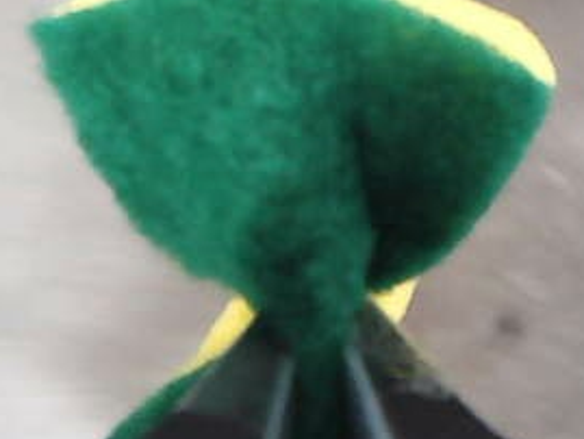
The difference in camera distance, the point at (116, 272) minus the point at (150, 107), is 43 mm.
